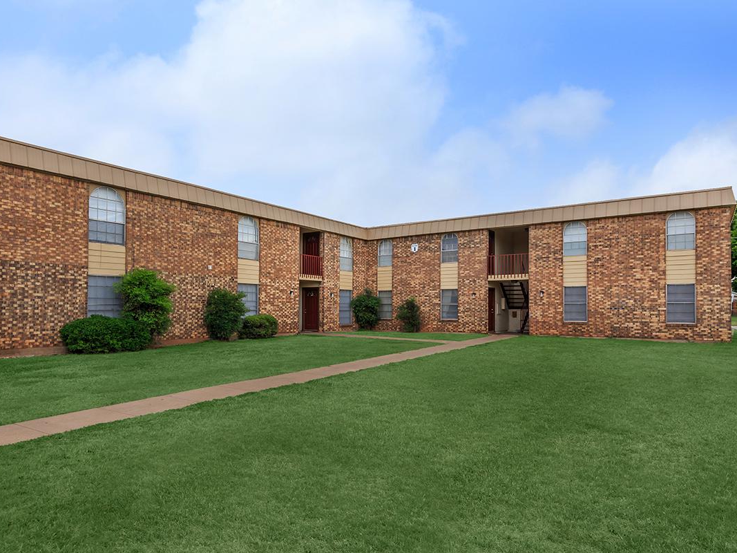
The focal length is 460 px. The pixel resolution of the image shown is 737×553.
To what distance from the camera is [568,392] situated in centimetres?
830

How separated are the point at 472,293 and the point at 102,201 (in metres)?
17.1

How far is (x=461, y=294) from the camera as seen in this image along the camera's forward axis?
24.4 meters

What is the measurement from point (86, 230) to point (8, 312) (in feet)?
10.6

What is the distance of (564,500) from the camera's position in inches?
156

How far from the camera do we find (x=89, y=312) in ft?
47.8

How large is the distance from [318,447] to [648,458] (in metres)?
3.57

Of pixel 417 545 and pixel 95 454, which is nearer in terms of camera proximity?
pixel 417 545

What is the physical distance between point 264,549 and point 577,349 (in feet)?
47.4

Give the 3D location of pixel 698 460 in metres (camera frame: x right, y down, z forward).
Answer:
(3.51, 1.95, 4.97)

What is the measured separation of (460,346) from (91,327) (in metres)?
11.8

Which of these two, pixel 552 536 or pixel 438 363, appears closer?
pixel 552 536

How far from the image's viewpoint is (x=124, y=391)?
26.8 feet

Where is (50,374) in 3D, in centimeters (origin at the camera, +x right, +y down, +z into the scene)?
(-692, 213, 994)

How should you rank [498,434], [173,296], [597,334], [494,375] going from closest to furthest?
[498,434], [494,375], [173,296], [597,334]

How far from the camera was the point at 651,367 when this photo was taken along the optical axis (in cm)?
1131

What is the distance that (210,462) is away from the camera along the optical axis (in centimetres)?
471

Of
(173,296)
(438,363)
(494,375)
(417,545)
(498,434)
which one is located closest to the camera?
(417,545)

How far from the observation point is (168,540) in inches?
128

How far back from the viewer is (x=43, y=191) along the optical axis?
13.4 meters

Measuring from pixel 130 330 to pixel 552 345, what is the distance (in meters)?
14.3

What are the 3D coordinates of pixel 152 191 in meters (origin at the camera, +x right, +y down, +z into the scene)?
(-7.64, -3.02, 16.26)
